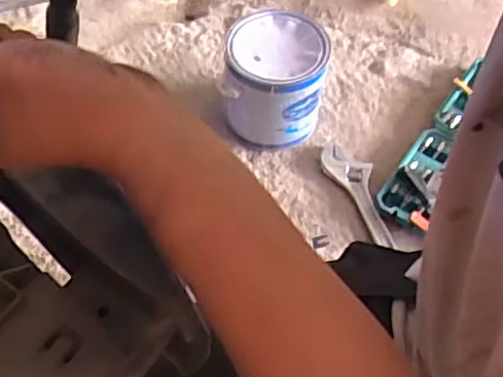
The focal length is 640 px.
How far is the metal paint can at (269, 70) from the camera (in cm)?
101.9
